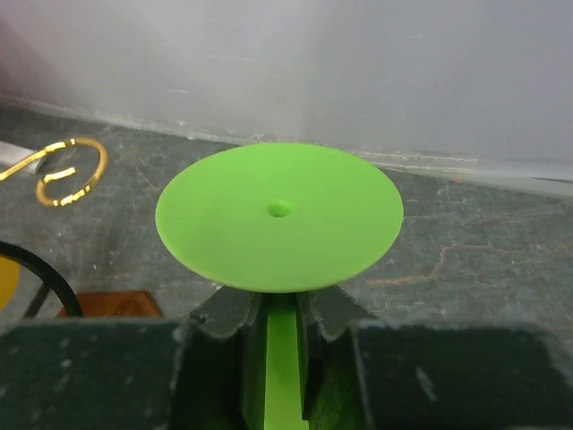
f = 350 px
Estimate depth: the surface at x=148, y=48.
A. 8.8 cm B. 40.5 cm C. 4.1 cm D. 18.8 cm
B
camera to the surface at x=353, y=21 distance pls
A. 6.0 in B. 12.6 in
B
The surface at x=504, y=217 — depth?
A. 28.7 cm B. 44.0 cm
B
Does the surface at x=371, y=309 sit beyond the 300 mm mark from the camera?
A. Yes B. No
A
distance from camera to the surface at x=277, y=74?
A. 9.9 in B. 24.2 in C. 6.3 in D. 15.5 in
D
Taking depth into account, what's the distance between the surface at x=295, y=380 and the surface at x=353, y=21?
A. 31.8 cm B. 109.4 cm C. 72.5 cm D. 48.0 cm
A
